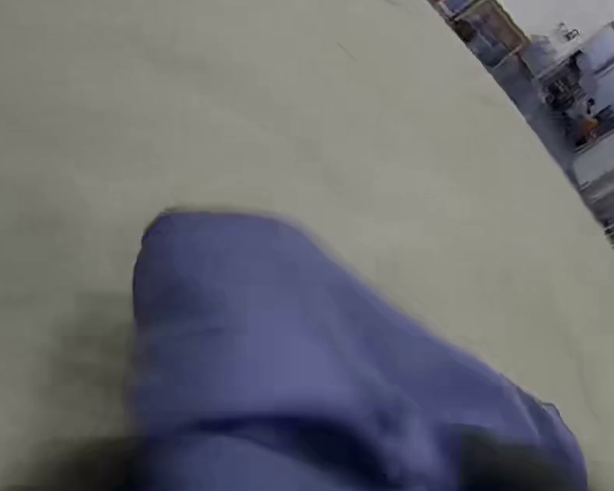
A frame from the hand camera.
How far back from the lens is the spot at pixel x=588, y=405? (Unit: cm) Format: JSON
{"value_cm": 43.0}

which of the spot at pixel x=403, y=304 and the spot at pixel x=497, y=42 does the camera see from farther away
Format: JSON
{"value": "spot at pixel x=497, y=42"}

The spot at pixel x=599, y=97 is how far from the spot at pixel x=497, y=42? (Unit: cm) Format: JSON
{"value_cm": 269.2}

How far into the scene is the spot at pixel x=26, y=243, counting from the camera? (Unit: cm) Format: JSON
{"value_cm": 14.2}

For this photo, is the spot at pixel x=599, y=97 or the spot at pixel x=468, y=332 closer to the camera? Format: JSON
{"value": "spot at pixel x=468, y=332"}

